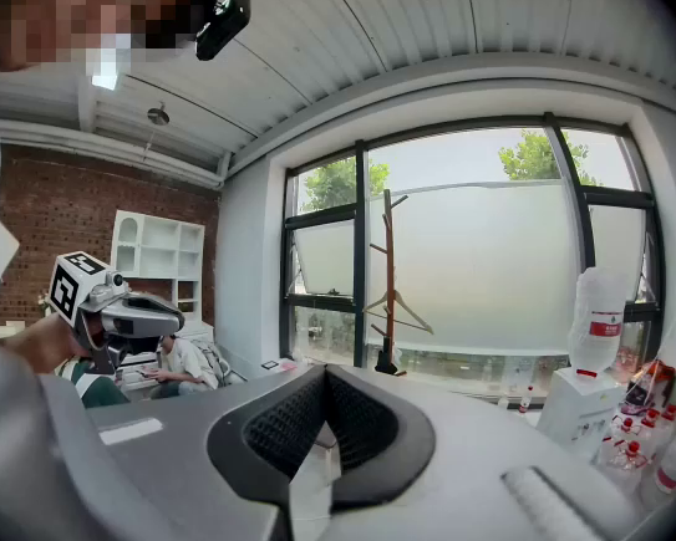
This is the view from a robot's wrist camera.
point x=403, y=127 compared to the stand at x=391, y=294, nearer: stand at x=391, y=294
